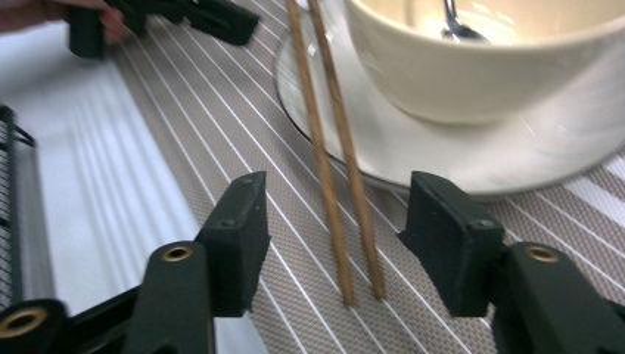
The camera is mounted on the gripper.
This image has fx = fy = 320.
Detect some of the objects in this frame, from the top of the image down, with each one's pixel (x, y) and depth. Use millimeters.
1. brown wooden chopstick: [319, 19], 193 mm
2. metal spoon: [456, 30], 166 mm
3. cream ceramic bowl: [535, 47], 100 mm
4. striped gray placemat: [213, 109], 212 mm
5. white plate: [577, 129], 151 mm
6. brown wooden chopstick: [341, 247], 148 mm

